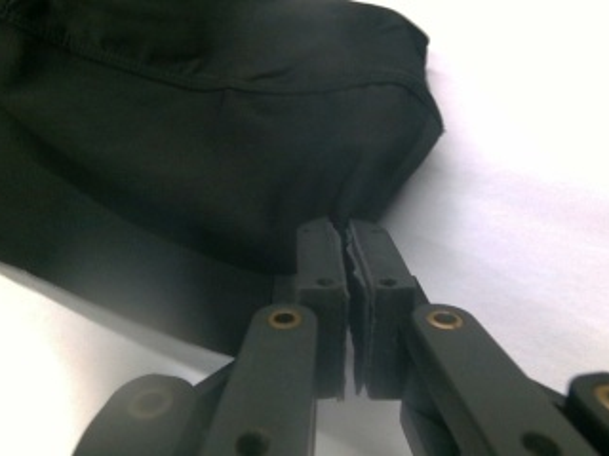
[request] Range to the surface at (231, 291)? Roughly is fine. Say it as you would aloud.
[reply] Thirteen centimetres.
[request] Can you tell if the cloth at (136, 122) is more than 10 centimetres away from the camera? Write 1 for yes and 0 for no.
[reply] 1
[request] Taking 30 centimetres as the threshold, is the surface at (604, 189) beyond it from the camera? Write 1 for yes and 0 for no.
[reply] 0
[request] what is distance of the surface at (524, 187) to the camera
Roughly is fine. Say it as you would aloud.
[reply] Fifteen centimetres.
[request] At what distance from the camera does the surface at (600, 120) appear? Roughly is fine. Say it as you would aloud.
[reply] Sixteen centimetres.
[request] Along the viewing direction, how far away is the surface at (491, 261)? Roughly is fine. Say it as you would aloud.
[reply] Fourteen centimetres.
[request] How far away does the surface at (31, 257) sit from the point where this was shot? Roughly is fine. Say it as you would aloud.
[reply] Fifteen centimetres.
